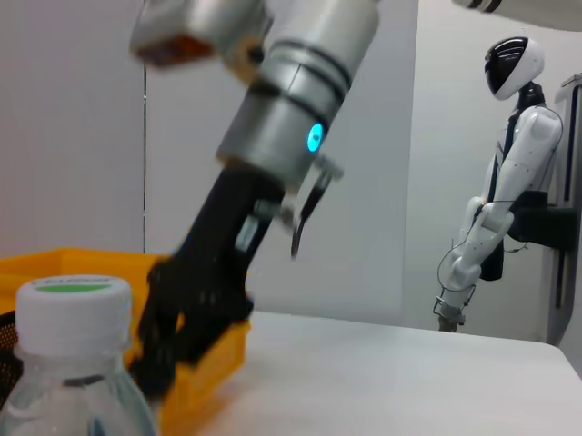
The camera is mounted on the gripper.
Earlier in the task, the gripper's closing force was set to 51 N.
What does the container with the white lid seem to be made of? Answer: It seems to be made of clear plastic or glass.
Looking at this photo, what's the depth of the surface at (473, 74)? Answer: Roughly 8 feet from the viewpoint.
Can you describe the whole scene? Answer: A blurry white and black robot arm reaches down over a white table toward a yellow-orange bin. A clear container with a white lid stands in the near left corner. Behind the table are plain pale walls, and on the right is another white and black robotic structure with a rounded top.
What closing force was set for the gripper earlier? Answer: 51 N
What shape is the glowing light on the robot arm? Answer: It is a small oval.
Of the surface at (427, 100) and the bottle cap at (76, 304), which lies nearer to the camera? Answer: the bottle cap at (76, 304)
